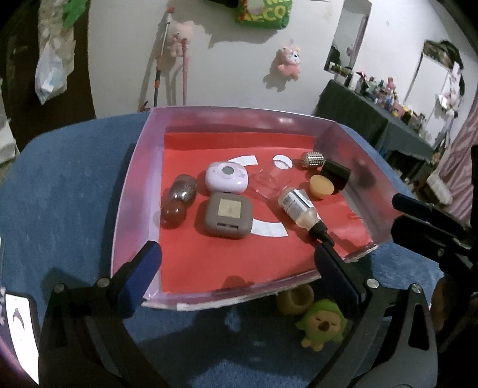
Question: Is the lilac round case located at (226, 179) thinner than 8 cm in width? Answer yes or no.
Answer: Yes

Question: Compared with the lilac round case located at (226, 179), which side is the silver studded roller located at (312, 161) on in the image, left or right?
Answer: Right

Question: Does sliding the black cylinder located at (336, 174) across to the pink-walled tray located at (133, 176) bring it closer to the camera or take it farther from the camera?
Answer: Closer

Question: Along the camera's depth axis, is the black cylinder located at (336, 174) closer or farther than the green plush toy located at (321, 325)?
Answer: Farther

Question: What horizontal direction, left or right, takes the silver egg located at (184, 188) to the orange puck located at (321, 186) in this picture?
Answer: Right

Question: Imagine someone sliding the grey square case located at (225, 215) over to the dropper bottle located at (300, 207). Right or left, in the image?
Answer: Right

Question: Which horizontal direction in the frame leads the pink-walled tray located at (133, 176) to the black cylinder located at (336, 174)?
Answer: Right

